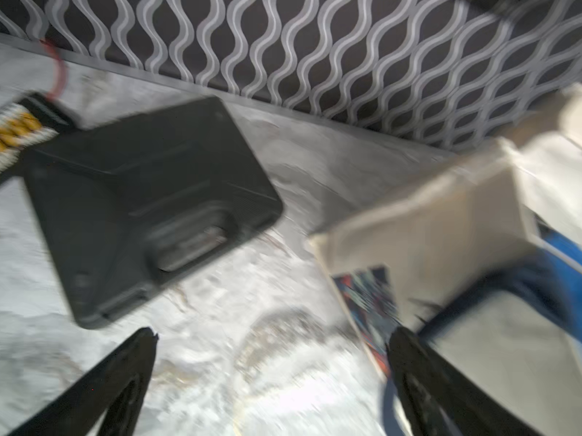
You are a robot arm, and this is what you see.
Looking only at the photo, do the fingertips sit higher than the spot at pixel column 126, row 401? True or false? True.
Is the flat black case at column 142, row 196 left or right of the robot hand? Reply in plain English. Left for the flat black case at column 142, row 196.
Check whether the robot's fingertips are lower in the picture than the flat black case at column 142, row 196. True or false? True.
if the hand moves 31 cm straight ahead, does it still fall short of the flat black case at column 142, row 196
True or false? False
